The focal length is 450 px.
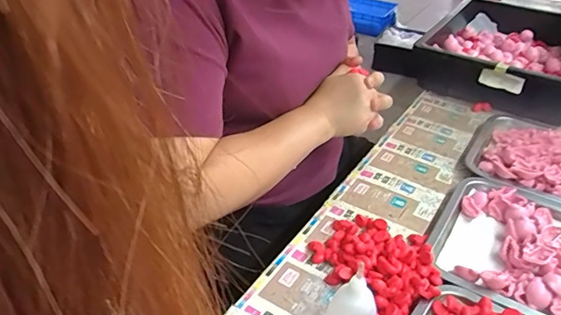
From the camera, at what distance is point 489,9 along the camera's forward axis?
130.1 cm

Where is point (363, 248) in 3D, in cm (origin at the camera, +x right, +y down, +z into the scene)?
(9.9, 10.5, 51.2)

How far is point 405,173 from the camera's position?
0.687 meters

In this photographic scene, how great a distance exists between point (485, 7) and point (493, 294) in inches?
42.77

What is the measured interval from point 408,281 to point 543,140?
0.415 metres

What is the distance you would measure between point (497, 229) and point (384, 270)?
0.695 ft

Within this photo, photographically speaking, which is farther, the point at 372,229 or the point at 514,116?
the point at 514,116

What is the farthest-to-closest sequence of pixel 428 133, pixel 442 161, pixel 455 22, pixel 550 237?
pixel 455 22, pixel 428 133, pixel 442 161, pixel 550 237

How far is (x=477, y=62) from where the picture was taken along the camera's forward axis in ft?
2.778

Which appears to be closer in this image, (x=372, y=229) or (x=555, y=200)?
(x=372, y=229)

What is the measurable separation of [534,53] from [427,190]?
22.50 inches

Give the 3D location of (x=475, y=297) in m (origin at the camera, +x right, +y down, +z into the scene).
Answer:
(0.212, 0.151, 0.467)

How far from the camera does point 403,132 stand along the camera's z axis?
778 millimetres

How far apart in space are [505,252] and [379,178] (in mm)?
205

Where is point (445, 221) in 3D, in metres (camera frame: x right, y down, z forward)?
(0.224, 0.085, 0.585)

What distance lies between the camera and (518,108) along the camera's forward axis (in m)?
0.843

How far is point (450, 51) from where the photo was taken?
34.56 inches

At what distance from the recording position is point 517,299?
466 mm

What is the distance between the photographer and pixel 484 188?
0.632 m

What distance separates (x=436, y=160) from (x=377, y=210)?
161 millimetres

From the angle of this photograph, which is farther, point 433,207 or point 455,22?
point 455,22

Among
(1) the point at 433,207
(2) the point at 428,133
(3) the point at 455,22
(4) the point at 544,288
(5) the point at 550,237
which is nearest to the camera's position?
(4) the point at 544,288

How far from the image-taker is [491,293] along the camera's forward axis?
1.539 ft
